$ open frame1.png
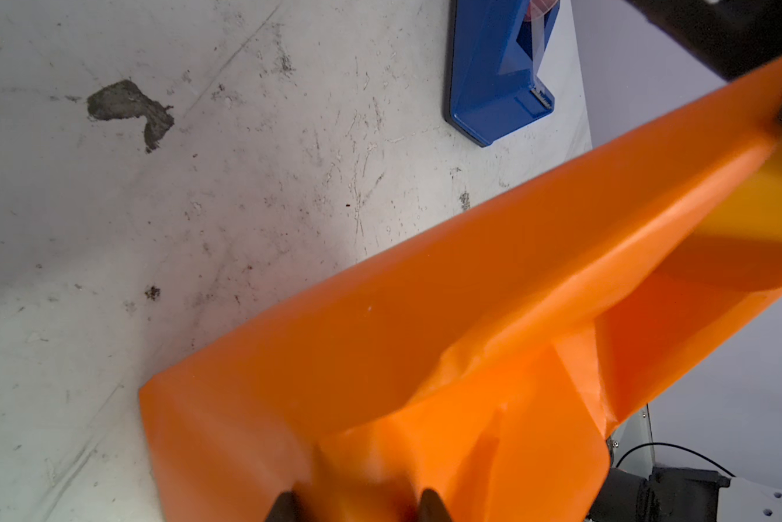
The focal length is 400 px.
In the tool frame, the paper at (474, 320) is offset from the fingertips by 2.4cm right, 4.7cm up and 0.6cm forward.
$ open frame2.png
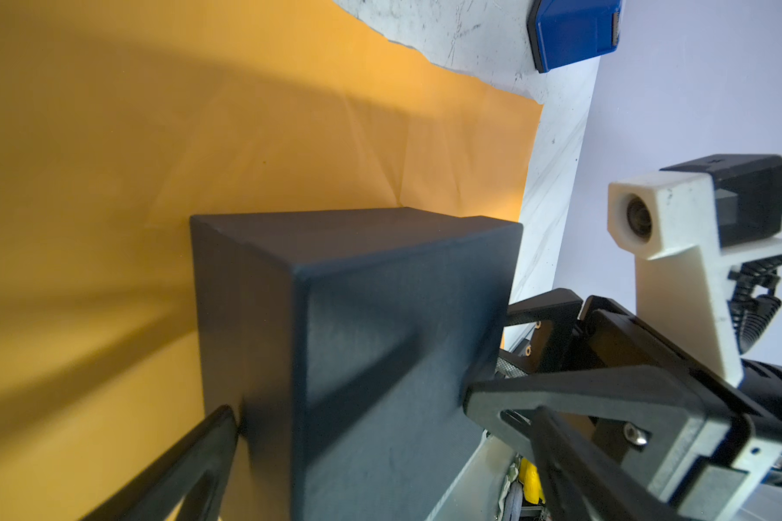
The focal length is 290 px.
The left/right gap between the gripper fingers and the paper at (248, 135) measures 5.2cm left.
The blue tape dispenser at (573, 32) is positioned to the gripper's right.
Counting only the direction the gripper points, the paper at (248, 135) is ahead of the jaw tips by 6.1cm.
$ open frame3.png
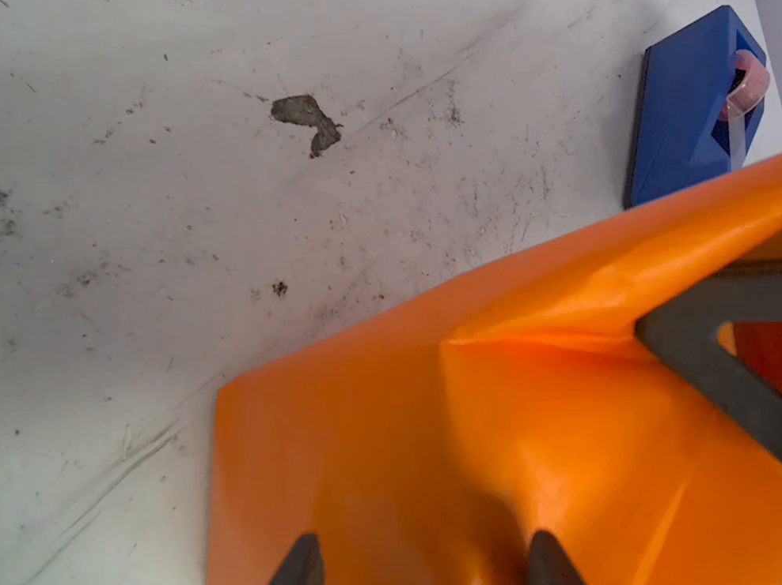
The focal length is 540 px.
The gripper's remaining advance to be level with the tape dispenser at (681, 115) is 30.6cm.
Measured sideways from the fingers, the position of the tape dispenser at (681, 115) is 17.9cm right.
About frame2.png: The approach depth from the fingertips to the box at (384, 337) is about 0.7cm.
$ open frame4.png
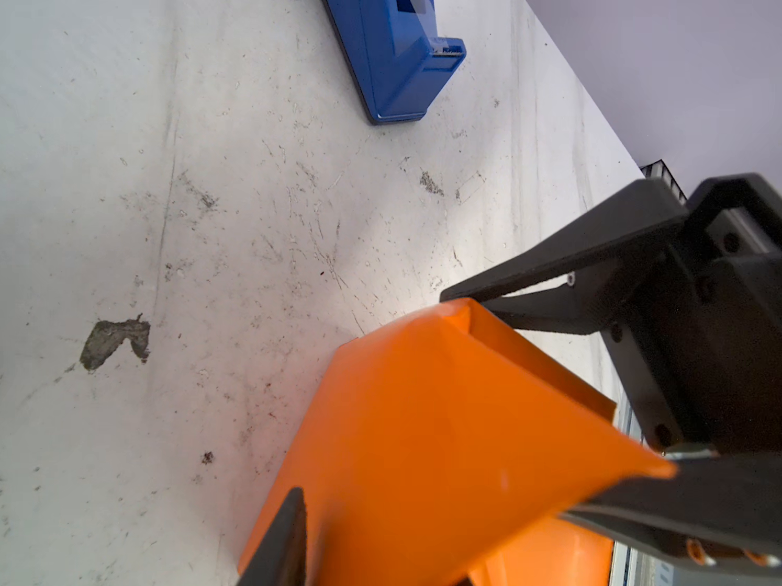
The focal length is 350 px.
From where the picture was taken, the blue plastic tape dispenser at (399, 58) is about 24.9cm away.
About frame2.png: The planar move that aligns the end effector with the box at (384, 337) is 0.0cm left and 2.8cm up.
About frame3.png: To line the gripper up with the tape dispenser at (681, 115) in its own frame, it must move 0.8cm up.
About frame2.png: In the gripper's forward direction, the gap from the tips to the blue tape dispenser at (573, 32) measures 25.1cm.
